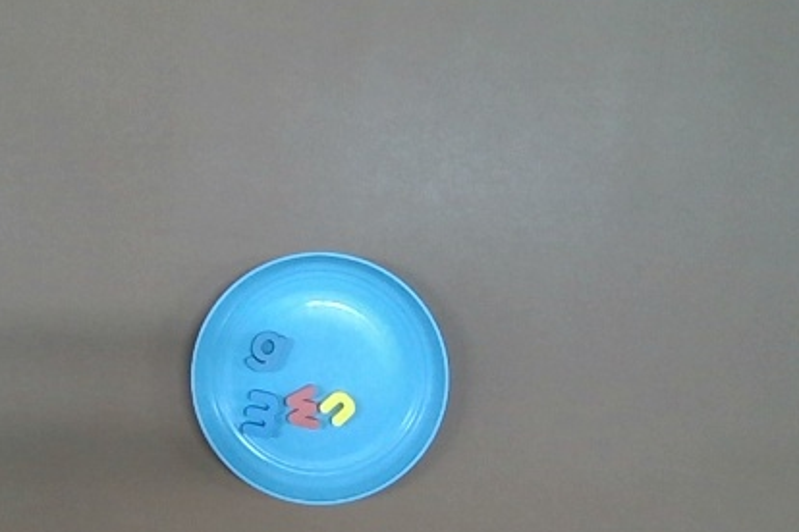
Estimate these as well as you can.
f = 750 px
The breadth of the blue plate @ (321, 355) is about 20 cm.
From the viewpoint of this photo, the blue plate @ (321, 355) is 59 cm away.
